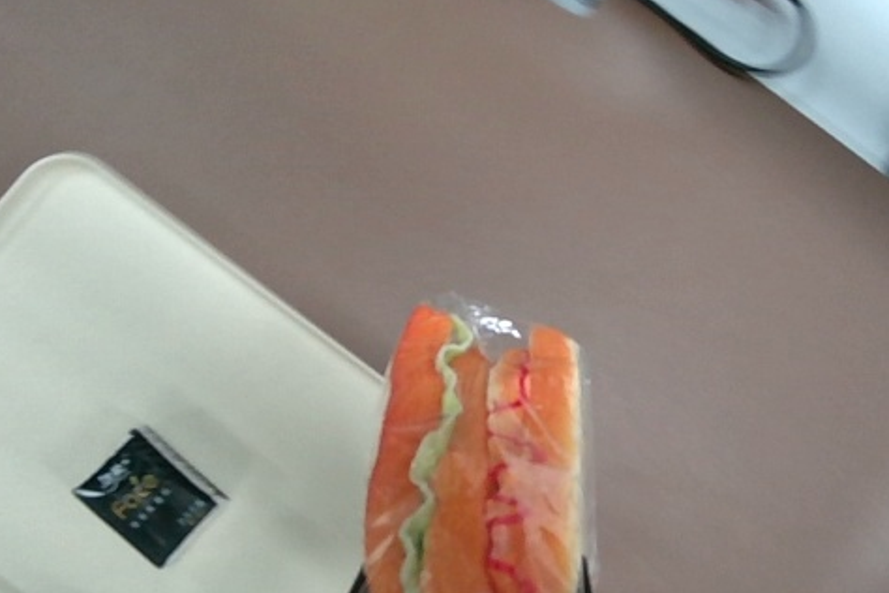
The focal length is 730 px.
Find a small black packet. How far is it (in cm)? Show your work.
Location: (152, 498)
Endpoints: (110, 459), (190, 532)
Apparent size = √((190 - 110)² + (532 - 459)²) = 108 px
Real size ≈ 6.7 cm
Distance = focal length · real size / apparent size = 730 · 6.7 / 108 = 45.3 cm
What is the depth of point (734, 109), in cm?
52.4
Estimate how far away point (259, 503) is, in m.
0.473
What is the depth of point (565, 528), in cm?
13.4
